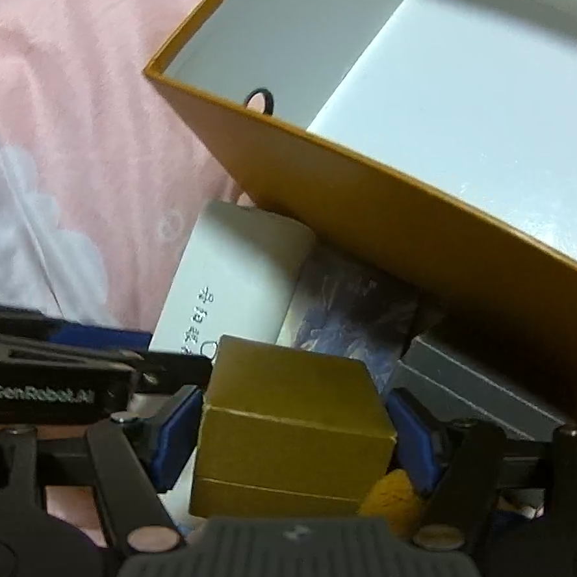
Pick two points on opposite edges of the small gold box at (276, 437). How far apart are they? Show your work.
Actual size: about 4.8 cm
Endpoints: (200, 425), (391, 455)
Apparent size = sqrt((391 - 200)^2 + (455 - 425)^2) = 193 px
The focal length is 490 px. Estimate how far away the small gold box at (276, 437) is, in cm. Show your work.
Distance from the camera = focal length * actual size / apparent size = 490 * 4.8 / 193 = 12.2 cm
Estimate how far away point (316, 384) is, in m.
0.132
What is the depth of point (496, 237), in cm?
11.2
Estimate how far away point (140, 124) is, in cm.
24.2
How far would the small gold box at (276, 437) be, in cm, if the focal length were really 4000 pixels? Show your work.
Distance from the camera = focal length * actual size / apparent size = 4000 * 4.8 / 193 = 99.5 cm
